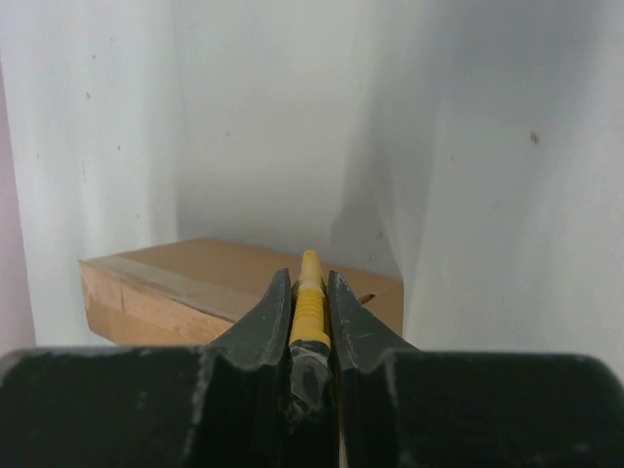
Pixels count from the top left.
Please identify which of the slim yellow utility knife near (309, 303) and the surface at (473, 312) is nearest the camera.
slim yellow utility knife near (309, 303)
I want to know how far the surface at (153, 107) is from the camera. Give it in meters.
0.338
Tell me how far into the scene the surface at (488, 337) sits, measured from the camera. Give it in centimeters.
19.1
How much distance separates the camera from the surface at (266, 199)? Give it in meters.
0.270
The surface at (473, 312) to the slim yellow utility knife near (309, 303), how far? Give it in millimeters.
119
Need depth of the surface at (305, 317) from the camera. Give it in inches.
3.9
